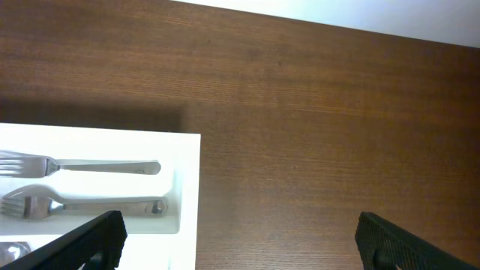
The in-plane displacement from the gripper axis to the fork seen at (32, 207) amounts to 249 millimetres to the left and 130 millimetres down.
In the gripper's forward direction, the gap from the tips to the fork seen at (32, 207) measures 154 millimetres.
